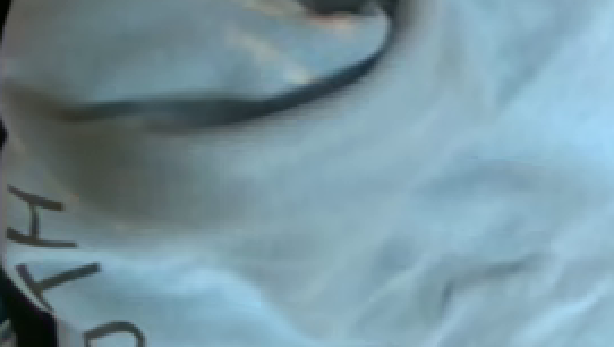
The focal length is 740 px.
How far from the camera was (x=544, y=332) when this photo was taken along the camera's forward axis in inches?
8.21

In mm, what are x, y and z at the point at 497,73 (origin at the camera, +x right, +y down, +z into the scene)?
(49, -25, 182)

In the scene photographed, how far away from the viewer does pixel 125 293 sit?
15.8cm

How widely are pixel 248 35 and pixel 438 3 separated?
4.7 centimetres

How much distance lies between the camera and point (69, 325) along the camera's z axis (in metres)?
0.158

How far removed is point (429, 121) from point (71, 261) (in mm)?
85

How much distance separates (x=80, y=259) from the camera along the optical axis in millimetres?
155

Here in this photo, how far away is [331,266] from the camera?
0.177 m

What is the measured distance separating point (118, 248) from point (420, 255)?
0.244ft

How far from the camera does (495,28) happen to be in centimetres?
17.9

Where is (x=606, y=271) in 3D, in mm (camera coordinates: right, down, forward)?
(90, 30, 214)

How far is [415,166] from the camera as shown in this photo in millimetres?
179

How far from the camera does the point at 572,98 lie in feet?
0.630

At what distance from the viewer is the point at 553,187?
200mm

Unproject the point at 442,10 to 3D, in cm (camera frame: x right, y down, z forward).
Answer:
(3.3, -3.9, 17.1)
